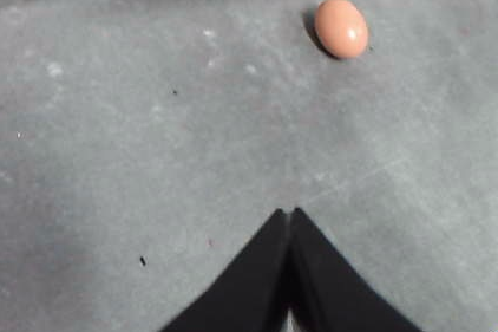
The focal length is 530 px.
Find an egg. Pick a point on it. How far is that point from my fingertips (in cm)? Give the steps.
Where the fingertips would meet: pixel (294, 223), depth ≈ 12.3 cm
Egg: pixel (342, 33), depth ≈ 47.7 cm
Forward = object depth - fingertip depth = 47.7 - 12.3 = 35.4 cm
Right of the fingertips ≈ 4.6 cm
Down from the fingertips ≈ -8.4 cm
Total distance = √(forward² + right² + down²) = √(35.4² + 4.6² + (-8.4)²) = 36.7 cm
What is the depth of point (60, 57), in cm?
36.2
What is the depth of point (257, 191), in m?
0.378
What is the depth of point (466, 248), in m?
0.443
